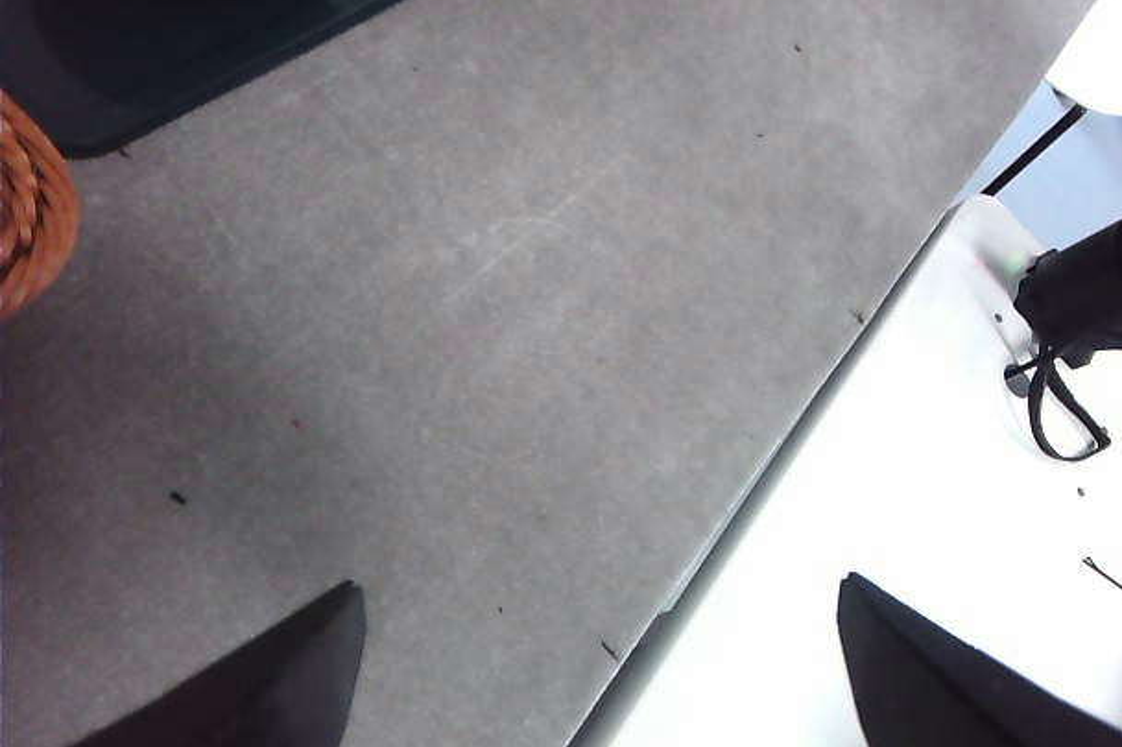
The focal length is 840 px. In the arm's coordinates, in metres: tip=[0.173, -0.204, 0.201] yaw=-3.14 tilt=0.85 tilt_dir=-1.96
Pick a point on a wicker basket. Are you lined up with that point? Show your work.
Wicker basket: at (39, 196)
Where the gripper would land if lowered straight down: (391, 692)
Offset right in the picture: about -0.114 m
Offset up in the picture: about 0.113 m
Picture right, in the arm's axes = (cos(yaw), sin(yaw)) = (cos(-3.14), sin(-3.14)) = (-1.000, -0.002)
Picture up, in the arm's axes = (-sin(yaw), cos(yaw)) = (0.002, -1.000)
Move = offset right * picture right + offset up * picture up = -0.114 * (-1.000, -0.002) + 0.113 * (0.002, -1.000) = (0.114, -0.113) m
New position = tip + move = (0.173, -0.204) + (0.114, -0.113) = (0.287, -0.317) m
Length of the move = sqrt(0.114^2 + (-0.113)^2) = 0.161 m
Lined up (within 0.02 m)? 0.161 >= 0.02, so no
